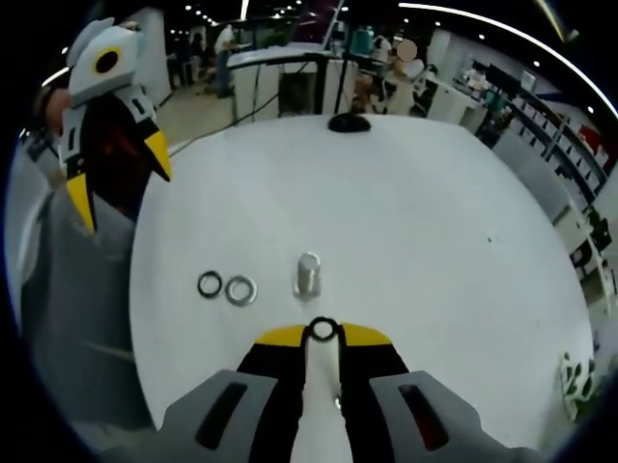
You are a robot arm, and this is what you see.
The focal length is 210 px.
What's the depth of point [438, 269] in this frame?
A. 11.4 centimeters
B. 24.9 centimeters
B

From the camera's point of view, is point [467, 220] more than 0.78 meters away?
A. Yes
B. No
B

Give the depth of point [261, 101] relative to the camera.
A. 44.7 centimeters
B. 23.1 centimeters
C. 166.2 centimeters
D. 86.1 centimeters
C

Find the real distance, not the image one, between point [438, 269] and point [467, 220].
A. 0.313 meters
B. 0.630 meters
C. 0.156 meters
C

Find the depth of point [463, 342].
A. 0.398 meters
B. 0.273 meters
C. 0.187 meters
C

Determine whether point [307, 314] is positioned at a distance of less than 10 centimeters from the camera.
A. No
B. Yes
A

